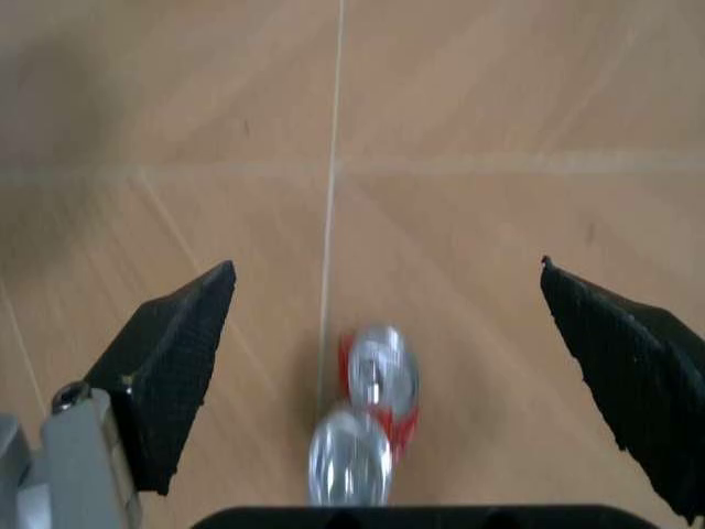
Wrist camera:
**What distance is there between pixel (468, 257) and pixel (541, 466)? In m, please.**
around 0.14 metres

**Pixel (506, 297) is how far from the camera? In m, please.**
around 0.32 metres

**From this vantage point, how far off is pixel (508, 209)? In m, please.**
around 0.35 metres

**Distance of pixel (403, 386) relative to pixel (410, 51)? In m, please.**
around 0.33 metres

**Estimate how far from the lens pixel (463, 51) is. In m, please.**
around 0.45 metres

